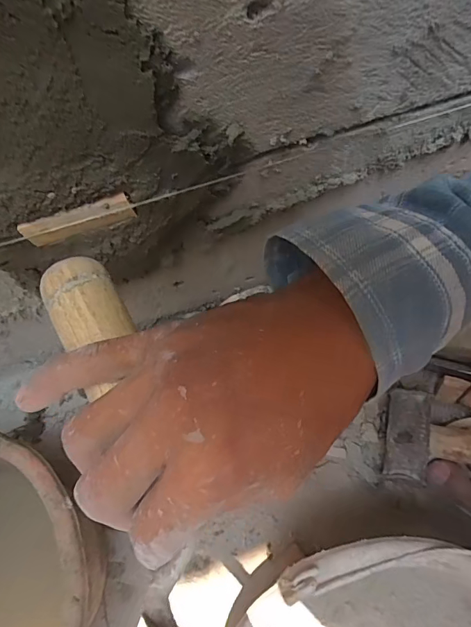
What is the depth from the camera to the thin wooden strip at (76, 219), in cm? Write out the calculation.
Edges: (23, 238), (132, 204)
Real size across the line of sight ≈ 6.4 cm
Size in pixels = sqrt((132 - 23)^2 + (238 - 204)^2) = 114 px
Focal length ≈ 420 px
Distance from the camera = focal length * real size / size in pixels = 420 * 6.4 / 114 = 23.6 cm
